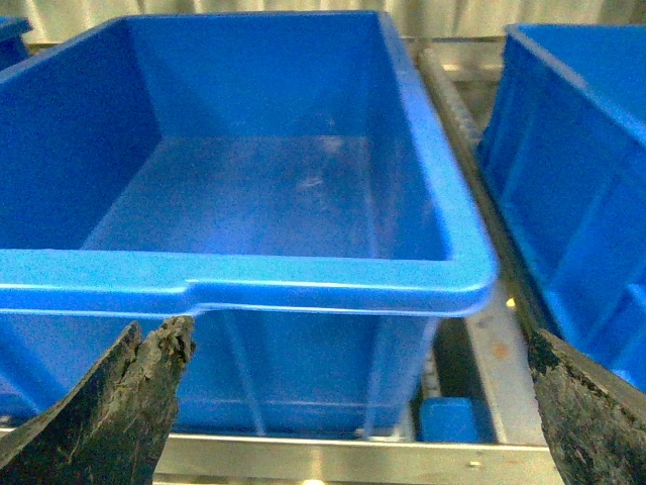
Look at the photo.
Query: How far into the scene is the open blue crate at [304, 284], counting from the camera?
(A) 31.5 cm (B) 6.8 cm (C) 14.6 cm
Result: C
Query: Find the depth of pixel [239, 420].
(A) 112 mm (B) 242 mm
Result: B
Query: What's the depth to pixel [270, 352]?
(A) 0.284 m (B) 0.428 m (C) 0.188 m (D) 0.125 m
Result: C
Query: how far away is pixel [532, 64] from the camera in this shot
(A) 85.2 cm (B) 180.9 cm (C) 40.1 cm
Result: C
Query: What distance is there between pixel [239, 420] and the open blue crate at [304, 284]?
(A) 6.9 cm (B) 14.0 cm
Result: B
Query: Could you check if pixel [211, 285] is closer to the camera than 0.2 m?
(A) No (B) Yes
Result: B
